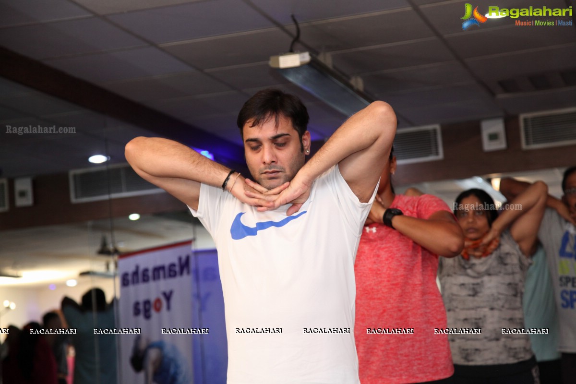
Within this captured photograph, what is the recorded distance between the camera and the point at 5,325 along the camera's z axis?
3.57 m

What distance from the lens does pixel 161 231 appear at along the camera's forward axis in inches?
227

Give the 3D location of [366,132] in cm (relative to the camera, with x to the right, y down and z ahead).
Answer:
(20, -16, 165)

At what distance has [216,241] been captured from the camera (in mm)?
1799

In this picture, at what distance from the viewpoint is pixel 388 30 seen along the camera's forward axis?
3535 mm

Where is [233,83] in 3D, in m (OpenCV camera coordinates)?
(-0.37, -0.73, 4.25)

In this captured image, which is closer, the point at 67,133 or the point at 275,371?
the point at 275,371

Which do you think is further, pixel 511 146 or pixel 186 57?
pixel 511 146

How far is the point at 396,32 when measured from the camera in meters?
3.57

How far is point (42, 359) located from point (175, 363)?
58.3 inches

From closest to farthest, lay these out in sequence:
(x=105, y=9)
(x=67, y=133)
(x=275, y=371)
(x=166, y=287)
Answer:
1. (x=275, y=371)
2. (x=105, y=9)
3. (x=67, y=133)
4. (x=166, y=287)

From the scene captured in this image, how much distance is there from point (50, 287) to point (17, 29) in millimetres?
1868

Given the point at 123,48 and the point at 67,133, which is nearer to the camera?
the point at 123,48

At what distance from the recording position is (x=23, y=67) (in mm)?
3559

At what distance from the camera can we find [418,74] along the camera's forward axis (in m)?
4.32

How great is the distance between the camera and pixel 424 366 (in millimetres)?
2164

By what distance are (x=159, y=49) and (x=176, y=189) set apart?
6.52ft

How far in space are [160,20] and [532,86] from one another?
9.46ft

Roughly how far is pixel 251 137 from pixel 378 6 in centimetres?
176

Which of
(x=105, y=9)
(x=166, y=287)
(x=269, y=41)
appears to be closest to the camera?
(x=105, y=9)

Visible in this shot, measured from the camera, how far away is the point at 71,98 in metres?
3.95

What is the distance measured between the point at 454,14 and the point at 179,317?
11.5 feet

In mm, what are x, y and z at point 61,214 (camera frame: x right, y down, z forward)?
(-1671, 164, 4648)
